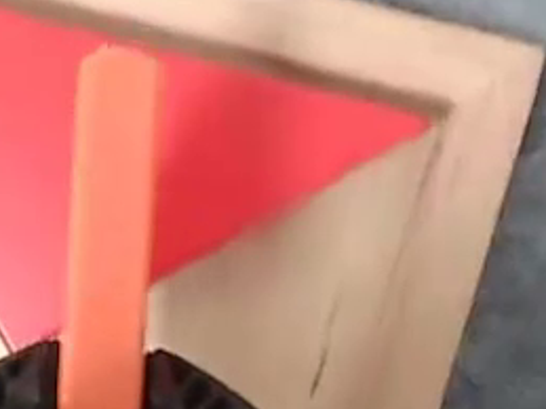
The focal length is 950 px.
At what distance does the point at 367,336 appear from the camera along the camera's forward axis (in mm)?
140

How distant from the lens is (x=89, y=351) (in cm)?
10.6

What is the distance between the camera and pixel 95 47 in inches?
5.46

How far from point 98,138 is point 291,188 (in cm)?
4.3

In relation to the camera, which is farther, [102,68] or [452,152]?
[452,152]

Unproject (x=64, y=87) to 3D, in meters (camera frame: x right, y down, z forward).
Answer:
(-0.031, -0.017, 0.138)

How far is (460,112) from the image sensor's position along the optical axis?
13.5 centimetres

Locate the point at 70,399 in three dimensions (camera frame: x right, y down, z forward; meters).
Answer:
(-0.023, 0.022, 0.107)

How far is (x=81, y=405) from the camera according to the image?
0.11 metres

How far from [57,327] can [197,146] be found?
0.03m

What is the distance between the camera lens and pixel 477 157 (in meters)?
0.14

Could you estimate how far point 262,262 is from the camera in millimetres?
141

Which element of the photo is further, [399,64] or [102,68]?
[399,64]

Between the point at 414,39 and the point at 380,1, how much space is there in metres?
0.01

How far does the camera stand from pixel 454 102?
0.444 feet

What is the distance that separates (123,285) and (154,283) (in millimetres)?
38

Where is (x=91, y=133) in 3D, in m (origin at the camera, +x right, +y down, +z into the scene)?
(-0.020, -0.008, 0.101)

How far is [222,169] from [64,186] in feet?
0.08

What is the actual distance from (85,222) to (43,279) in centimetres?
3.9

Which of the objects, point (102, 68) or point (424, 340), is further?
point (424, 340)

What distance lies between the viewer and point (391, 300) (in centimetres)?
13.8
